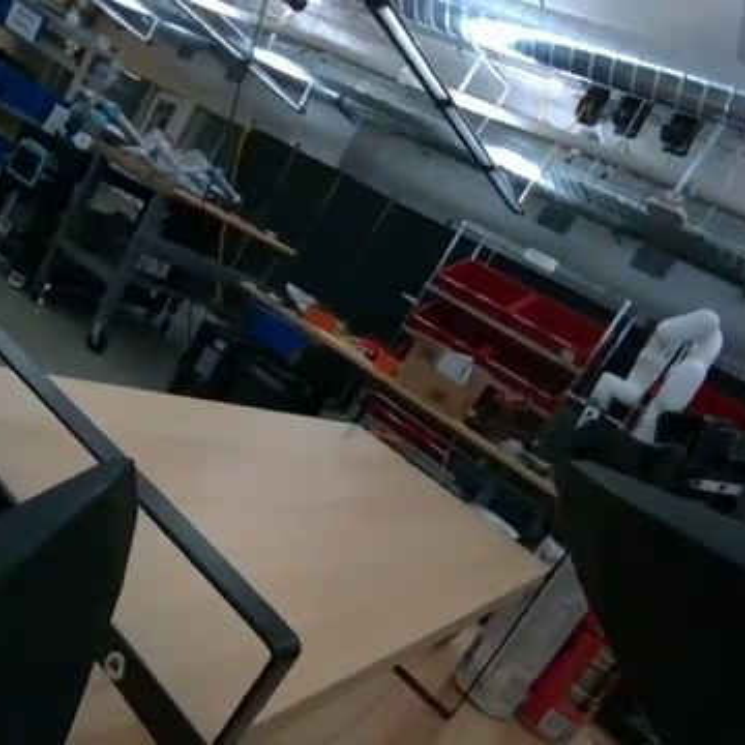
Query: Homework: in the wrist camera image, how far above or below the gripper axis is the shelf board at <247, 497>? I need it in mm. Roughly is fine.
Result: down: 105 millimetres
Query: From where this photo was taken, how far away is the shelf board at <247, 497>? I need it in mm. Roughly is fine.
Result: about 315 millimetres
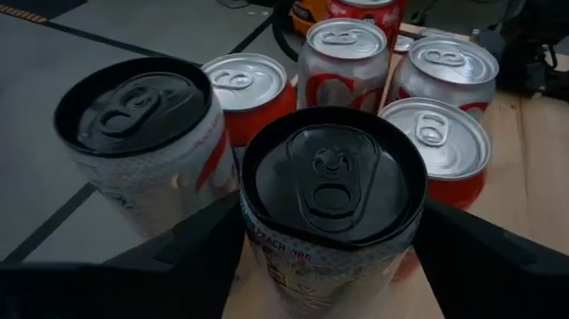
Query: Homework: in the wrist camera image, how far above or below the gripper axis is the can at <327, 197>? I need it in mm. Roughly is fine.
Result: up: 15 millimetres
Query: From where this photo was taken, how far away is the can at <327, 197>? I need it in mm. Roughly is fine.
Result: about 85 millimetres
